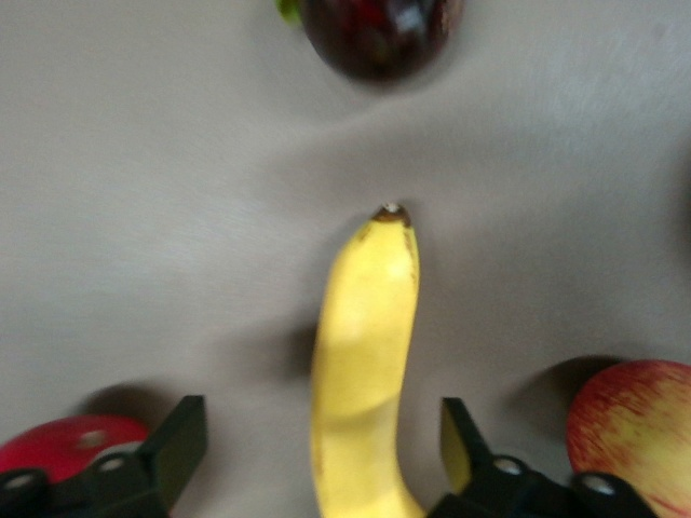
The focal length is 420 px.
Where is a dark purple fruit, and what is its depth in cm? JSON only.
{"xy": [368, 38], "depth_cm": 13.4}
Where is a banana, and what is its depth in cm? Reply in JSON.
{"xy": [370, 297], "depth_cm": 15.6}
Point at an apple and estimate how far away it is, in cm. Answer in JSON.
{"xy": [629, 416], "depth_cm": 15.2}
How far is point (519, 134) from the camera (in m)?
0.179
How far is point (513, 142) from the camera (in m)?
0.179
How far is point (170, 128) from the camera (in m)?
0.180
